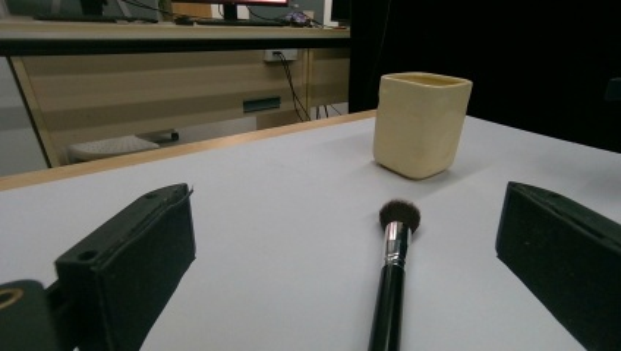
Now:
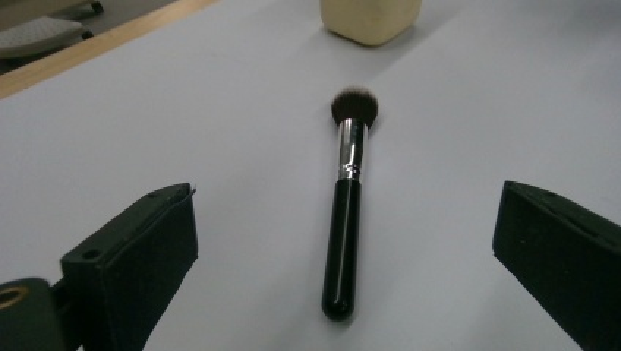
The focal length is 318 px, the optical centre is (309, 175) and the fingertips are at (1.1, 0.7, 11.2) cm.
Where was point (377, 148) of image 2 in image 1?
[418, 252]
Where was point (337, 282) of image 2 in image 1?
[382, 349]
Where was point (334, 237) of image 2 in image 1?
[380, 309]
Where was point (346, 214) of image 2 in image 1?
[392, 291]
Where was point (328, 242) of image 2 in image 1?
[373, 314]
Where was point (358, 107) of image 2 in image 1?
[403, 213]
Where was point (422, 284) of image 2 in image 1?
out of view
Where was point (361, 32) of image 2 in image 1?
[405, 167]
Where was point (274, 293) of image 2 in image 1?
out of view
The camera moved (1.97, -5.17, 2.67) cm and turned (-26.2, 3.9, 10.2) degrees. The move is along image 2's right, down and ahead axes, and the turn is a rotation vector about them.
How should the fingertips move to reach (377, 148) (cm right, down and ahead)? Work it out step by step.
Same point in image 1: (418, 252)
Lens distortion: small
Without the rotation = (418, 252) rotated by (26.2, -3.9, -10.2) degrees = (394, 86)
Disparity in y = 86 - 148 = -62 px
Pixels from centre = 86 - 175 = -89 px
Depth = (focal length · move down - pixels from centre · move ahead) / disparity = (318 · (-5.17) - (-89) · 2.67) / (-62) = (-1644.06 - (-237.63)) / (-62) = -1406.43 / (-62) = 22.7 cm
Right of the camera = (x - centre x) · depth / focal length = (377 - 309) · 22.7 / 318 = 4.9 cm
Down from the camera = (y - centre y) · depth / focal length = (148 - 175) · 22.7 / 318 = -1.9 cm
Offset = (right, down, depth) - fingertips = (4.9, -1.9, 22.7) - (1.1, 0.7, 11.2) = (3.8, -2.6, 11.5) cm
Is that point where the fingertips would close? no
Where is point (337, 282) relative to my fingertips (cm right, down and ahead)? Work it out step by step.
Same point in image 1: (382, 349)
Lens distortion: small
Without the rotation = (382, 349) rotated by (26.2, -3.9, -10.2) degrees = (366, 177)
Disparity in y = 177 - 282 = -105 px
Pixels from centre = 177 - 175 = 2 px
Depth = (focal length · move down - pixels from centre · move ahead) / disparity = (318 · (-5.17) - 2 · 2.67) / (-105) = (-1644.06 - 5.34) / (-105) = -1649.4 / (-105) = 15.7 cm
Right of the camera = (x - centre x) · depth / focal length = (337 - 309) · 15.7 / 318 = 1.4 cm
Down from the camera = (y - centre y) · depth / focal length = (282 - 175) · 15.7 / 318 = 5.3 cm
Offset = (right, down, depth) - fingertips = (1.4, 5.3, 15.7) - (1.1, 0.7, 11.2) = (0.3, 4.6, 4.5) cm
Is that point where the fingertips would close? no
